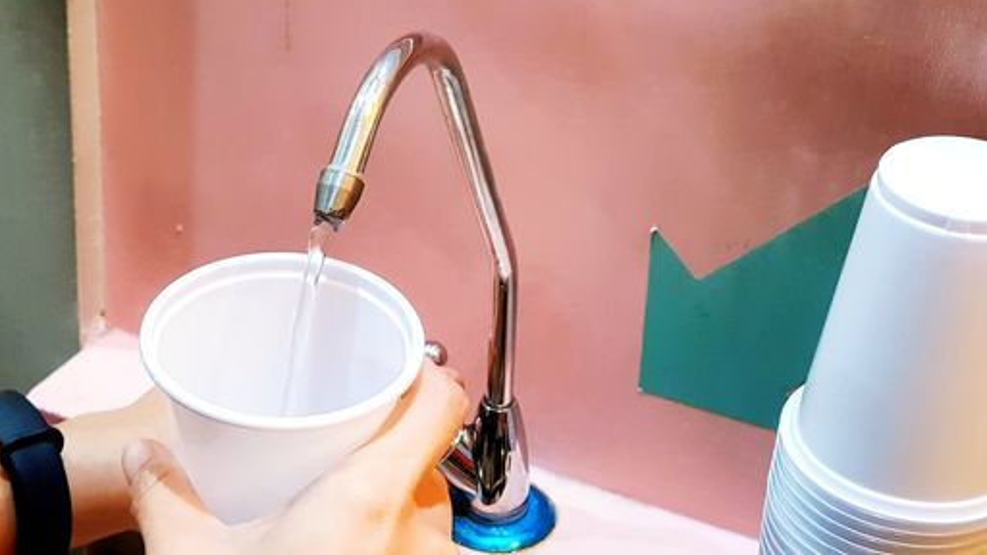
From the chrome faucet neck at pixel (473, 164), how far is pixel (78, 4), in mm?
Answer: roughly 269 mm
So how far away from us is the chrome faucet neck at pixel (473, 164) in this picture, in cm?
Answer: roughly 85.0 cm
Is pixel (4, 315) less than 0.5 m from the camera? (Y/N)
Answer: N
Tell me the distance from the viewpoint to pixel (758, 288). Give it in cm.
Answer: roughly 89.5 cm
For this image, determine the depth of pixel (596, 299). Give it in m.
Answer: roughly 0.943 m
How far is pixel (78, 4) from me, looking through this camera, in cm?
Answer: roughly 99.4 cm
